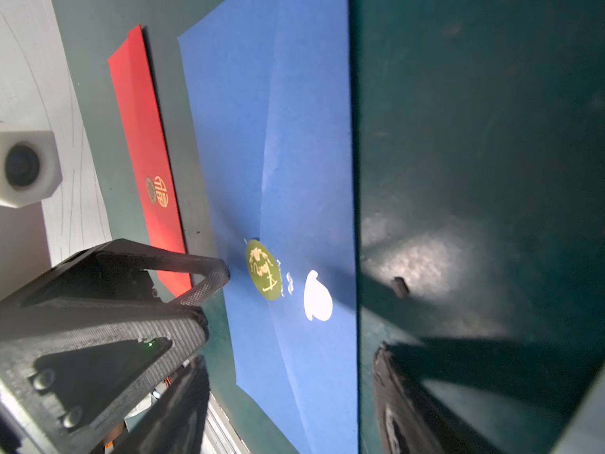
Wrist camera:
Operator: how much to move the arm left or right and up or down so it lines up with the gold seal sticker at (x=264, y=270)
Give it in inches.
Robot: left: 0.4 and up: 0.2
Operator: Checking alignment with the red envelope: does the arm go left or right?
Robot: left
Operator: In the camera's picture, would you move the gripper up or down to point at the red envelope?
Robot: up
Operator: Forward distance along the gripper's pointing direction, fingertips to the gold seal sticker at (x=264, y=270)? Give it in inches.
Robot: 2.0
Operator: If the end effector travels 5 inches straight along where it's pointed, does it stop short of the red envelope?
Robot: Yes
